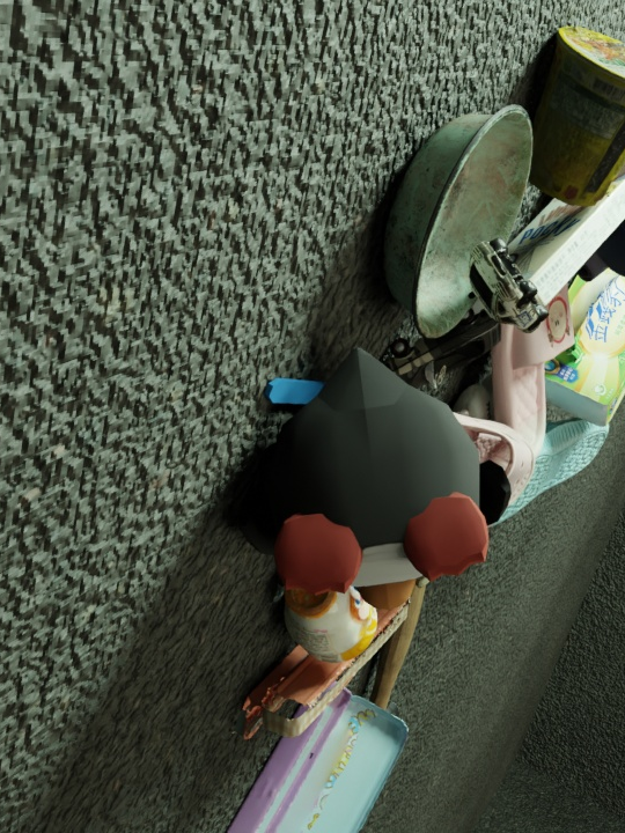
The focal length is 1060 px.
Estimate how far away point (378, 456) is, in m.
0.611
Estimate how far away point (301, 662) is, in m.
0.823
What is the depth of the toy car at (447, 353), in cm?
75.7
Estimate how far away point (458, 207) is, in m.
0.666
